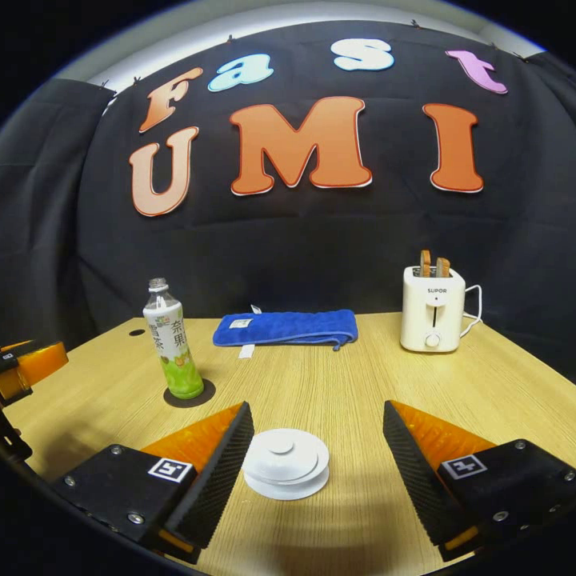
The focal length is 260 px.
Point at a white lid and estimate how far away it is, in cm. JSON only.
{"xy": [285, 466], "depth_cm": 17.3}
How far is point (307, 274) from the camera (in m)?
0.732
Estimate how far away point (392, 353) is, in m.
0.518
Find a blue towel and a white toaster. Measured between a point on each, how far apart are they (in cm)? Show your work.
Blue towel: pixel (274, 326), depth ≈ 62.2 cm
White toaster: pixel (434, 294), depth ≈ 45.7 cm
Offset across the image ≈ 34.0 cm
Depth offset = 62.2 - 45.7 = 16.5 cm
Total distance = sqrt(offset across the image^2 + depth offset^2) = sqrt(34.0^2 + 16.5^2) = 37.8 cm
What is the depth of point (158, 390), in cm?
37.0
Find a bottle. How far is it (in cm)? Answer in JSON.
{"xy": [164, 310], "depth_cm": 30.2}
